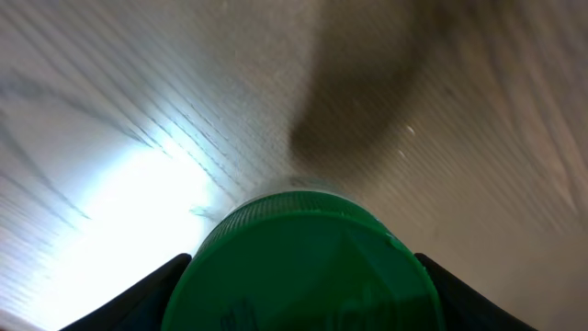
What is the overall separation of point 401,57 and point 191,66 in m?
0.134

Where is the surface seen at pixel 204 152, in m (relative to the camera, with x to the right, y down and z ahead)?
(-0.062, -0.009, 0.202)

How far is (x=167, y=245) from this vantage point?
22.2 cm

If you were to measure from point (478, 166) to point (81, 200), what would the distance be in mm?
288

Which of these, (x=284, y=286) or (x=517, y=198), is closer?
(x=284, y=286)

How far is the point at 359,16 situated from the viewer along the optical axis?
183 millimetres

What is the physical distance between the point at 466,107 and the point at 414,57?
5.3cm

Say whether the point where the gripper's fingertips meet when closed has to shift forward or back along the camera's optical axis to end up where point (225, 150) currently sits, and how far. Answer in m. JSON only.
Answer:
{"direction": "forward", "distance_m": 0.107}

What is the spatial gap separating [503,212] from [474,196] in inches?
1.32

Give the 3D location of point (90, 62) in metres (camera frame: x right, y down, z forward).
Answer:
(-0.124, -0.062, 0.178)

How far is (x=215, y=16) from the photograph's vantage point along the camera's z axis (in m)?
0.176

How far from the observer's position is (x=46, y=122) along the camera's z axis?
0.186m

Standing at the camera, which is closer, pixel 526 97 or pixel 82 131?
pixel 82 131

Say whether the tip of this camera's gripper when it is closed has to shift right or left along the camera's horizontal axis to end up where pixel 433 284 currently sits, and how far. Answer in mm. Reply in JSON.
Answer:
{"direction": "right", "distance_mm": 35}

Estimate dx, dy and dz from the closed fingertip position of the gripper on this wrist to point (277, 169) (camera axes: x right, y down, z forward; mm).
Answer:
(-12, -31, 115)

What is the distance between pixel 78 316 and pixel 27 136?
14.7 centimetres

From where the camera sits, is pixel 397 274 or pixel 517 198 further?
pixel 517 198

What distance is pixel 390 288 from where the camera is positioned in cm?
7.3

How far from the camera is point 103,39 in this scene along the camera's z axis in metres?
0.174

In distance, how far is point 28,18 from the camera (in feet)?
0.550

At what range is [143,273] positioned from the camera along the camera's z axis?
0.228 metres

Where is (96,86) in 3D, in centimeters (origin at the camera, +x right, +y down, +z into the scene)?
(-12.3, -4.9, 18.2)

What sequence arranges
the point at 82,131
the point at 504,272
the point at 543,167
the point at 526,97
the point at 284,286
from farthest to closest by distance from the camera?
the point at 504,272
the point at 543,167
the point at 526,97
the point at 82,131
the point at 284,286

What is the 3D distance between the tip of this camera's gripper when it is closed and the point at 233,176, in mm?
124

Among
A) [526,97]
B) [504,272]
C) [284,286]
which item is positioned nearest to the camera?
[284,286]

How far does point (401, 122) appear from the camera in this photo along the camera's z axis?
0.207 meters

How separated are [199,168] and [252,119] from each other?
5.0 centimetres
